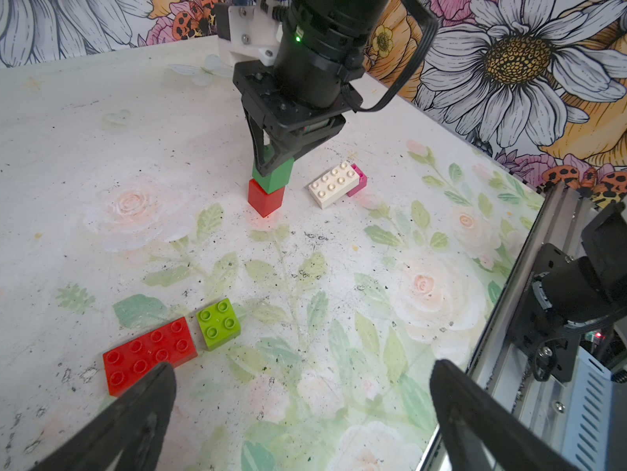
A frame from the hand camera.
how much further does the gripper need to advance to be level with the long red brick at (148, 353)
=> 0.087 m
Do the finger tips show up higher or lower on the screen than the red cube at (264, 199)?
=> lower
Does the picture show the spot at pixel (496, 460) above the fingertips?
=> no
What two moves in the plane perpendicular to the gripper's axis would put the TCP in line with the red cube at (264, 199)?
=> 0.050 m left; 0.025 m down
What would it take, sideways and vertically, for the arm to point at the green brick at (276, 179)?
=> 0.034 m left; 0.001 m up
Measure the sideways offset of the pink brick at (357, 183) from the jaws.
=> 0.070 m right
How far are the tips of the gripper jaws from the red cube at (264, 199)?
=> 0.235 m
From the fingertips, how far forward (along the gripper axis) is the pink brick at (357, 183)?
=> 0.286 m
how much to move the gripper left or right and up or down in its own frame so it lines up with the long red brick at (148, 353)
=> 0.129 m left; 0.094 m down
